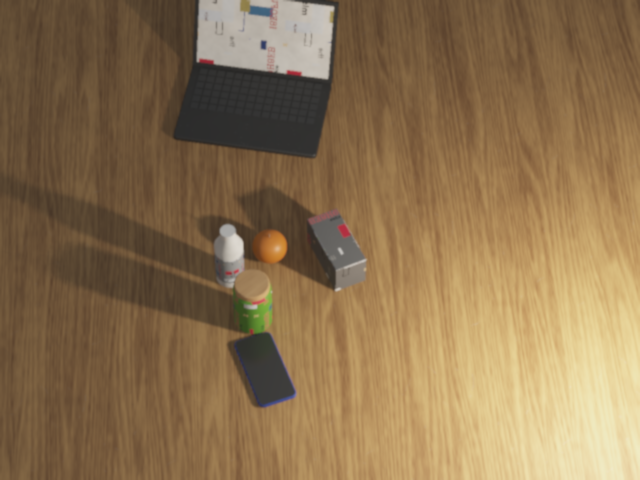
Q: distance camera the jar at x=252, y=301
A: About 3.5 m.
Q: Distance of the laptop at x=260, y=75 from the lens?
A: About 3.9 m.
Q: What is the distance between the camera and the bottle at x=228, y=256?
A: About 3.5 m.
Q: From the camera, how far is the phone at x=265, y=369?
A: About 3.5 m.
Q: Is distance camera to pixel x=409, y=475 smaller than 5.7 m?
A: Yes.
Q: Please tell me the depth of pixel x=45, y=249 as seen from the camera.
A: About 3.7 m.
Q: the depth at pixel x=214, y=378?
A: About 3.5 m.
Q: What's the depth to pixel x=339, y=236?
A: About 3.6 m.
